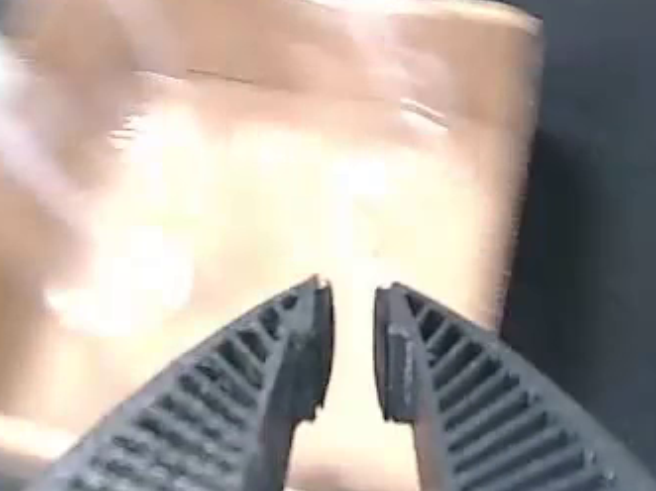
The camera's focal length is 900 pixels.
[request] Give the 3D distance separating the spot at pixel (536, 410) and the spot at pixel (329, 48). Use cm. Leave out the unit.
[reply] 20.8
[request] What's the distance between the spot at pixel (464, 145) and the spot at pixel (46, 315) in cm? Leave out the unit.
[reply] 14.0
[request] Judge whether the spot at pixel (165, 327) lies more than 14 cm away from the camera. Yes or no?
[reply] yes
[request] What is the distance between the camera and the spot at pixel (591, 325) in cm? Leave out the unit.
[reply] 25.2
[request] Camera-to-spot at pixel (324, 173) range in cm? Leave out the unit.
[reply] 29.3
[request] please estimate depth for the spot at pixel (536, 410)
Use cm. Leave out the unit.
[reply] 9.9
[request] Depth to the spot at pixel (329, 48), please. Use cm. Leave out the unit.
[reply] 28.9
